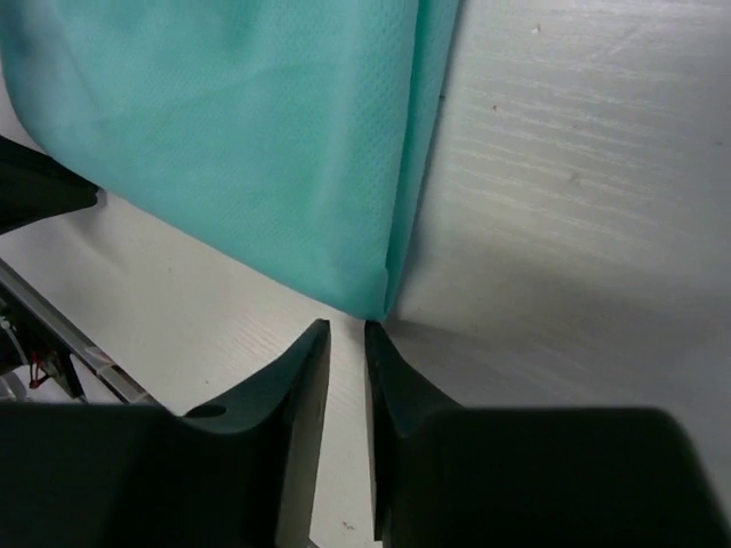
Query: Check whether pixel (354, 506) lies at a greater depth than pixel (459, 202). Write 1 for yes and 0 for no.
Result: 1
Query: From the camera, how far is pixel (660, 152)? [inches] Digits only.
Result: 3.3
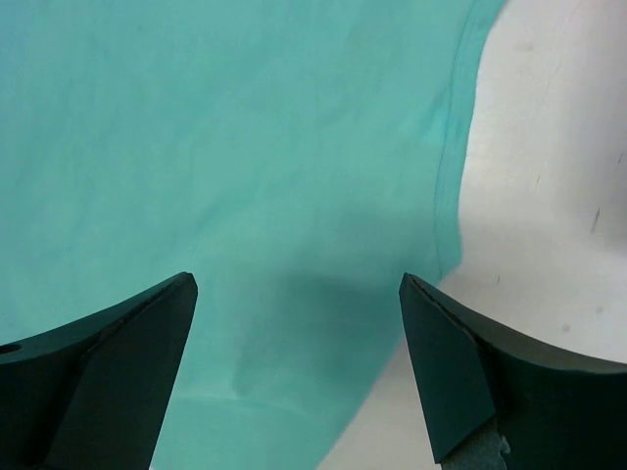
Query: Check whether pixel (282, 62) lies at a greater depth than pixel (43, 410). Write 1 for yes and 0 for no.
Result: 1
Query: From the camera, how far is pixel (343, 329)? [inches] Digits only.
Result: 10.4
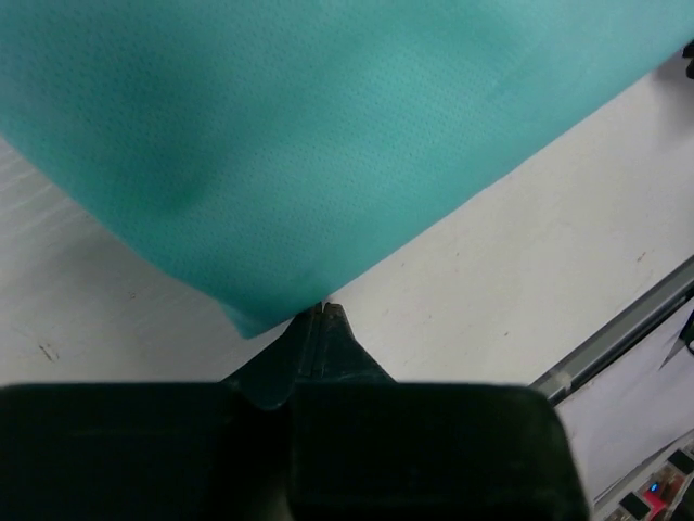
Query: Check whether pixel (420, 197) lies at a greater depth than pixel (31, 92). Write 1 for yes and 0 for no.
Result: 1
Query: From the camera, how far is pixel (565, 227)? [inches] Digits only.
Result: 8.0
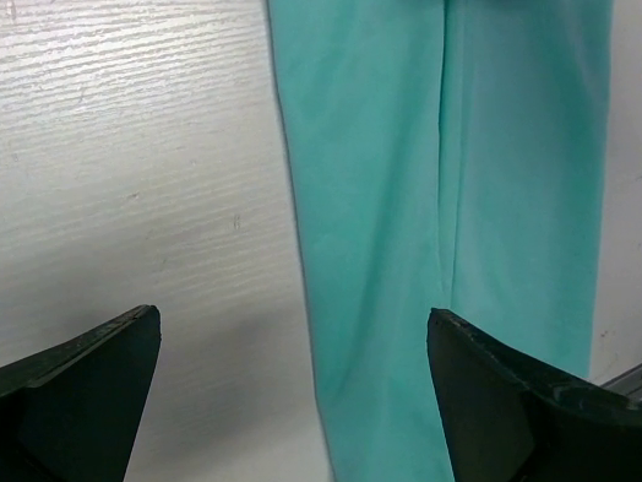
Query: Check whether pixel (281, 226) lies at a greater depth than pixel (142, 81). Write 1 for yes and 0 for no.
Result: 1
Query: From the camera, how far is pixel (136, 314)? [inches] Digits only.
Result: 5.2
